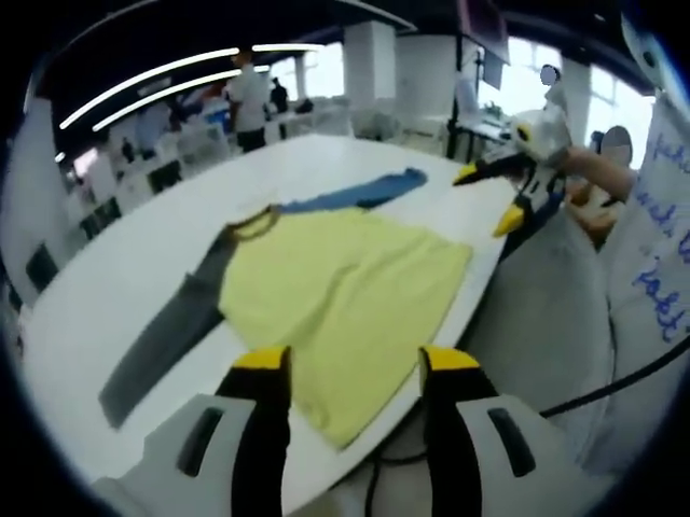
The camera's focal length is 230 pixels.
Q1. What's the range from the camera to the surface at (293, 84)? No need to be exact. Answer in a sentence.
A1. The surface at (293, 84) sits 4498 mm from the camera.

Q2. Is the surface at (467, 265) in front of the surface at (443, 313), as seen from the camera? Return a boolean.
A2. False

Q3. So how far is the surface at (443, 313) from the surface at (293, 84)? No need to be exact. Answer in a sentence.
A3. Between the surface at (443, 313) and the surface at (293, 84), the distance is 6279 mm.

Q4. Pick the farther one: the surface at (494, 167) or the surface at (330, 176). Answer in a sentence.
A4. Seen from the camera, of the surface at (494, 167) and the surface at (330, 176) the further one is the surface at (330, 176).

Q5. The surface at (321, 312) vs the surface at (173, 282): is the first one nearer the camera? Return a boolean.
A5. True

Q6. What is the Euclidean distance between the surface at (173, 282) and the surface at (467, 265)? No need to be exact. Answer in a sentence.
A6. The vector from the surface at (173, 282) to the surface at (467, 265) has a length of 550 mm.

